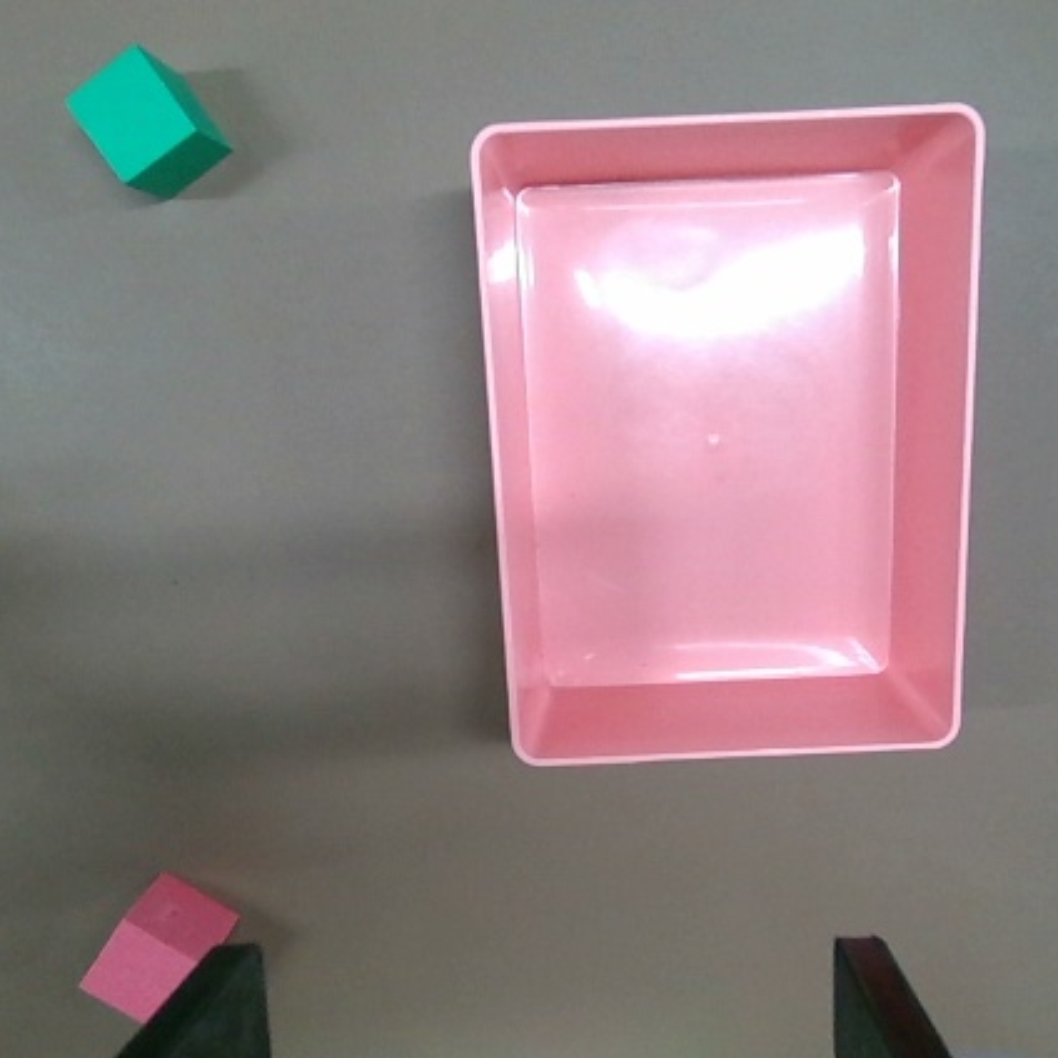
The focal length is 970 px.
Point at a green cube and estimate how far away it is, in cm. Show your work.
Position in the image: (135, 111)
Edge pixels: (105, 156), (191, 91)
Size in the image = √((191 - 105)² + (156 - 91)²) = 108 px
Actual size ≈ 5.6 cm
Distance from the camera = focal length × actual size / size in the image = 970 × 5.6 / 108 = 50.3 cm
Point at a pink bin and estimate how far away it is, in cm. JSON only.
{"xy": [727, 300], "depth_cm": 55.5}
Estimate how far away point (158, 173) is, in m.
0.508
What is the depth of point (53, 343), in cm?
56.3
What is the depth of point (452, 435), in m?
0.576
